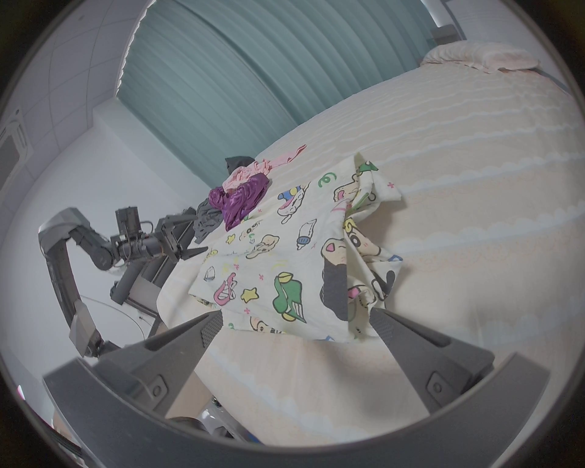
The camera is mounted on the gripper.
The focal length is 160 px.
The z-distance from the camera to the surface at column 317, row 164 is 355 millimeters.
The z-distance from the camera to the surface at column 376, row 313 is 83 millimeters.
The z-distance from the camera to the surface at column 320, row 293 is 96 millimeters.
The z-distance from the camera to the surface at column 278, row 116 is 1308 millimeters.
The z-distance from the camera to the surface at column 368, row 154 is 246 millimeters.
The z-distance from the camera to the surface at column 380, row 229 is 148 millimeters.
